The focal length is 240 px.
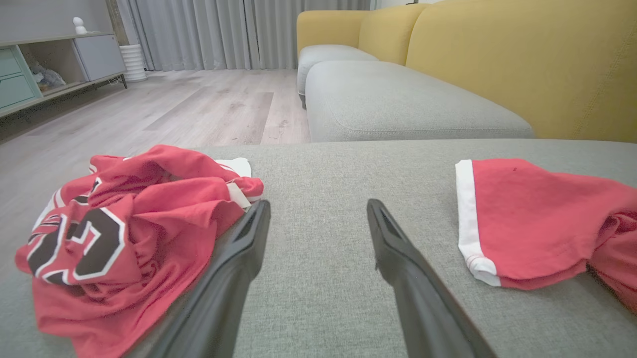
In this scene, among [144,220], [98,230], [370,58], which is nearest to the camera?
[98,230]

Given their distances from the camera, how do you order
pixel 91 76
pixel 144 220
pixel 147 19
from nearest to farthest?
pixel 144 220 < pixel 91 76 < pixel 147 19

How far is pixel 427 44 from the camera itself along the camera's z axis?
1238 millimetres

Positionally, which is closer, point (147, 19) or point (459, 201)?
point (459, 201)

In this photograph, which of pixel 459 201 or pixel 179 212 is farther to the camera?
pixel 459 201

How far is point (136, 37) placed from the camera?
2988 millimetres

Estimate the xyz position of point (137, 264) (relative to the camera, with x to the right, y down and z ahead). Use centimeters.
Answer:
(-12.0, 4.9, 15.6)

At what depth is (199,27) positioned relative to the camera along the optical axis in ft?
9.933

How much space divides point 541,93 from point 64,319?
39.33 inches

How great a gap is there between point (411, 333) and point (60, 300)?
0.683 feet

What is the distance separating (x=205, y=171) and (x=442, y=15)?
138.7 cm

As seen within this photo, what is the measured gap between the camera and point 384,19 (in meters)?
1.770

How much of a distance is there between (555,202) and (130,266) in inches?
12.46

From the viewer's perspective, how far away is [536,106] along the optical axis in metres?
0.668

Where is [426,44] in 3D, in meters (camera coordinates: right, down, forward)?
(0.564, -0.764, 1.248)

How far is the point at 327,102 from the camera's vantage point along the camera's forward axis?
2.530 ft

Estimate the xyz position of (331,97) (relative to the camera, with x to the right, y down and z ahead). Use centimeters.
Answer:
(4.1, -30.1, 78.8)

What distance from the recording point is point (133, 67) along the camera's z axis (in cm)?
252.6

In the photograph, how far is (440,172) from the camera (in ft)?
1.019

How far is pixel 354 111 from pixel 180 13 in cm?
352.8

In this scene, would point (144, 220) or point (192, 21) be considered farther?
point (192, 21)

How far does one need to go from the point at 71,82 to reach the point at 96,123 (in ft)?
2.394

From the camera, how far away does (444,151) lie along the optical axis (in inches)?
14.80
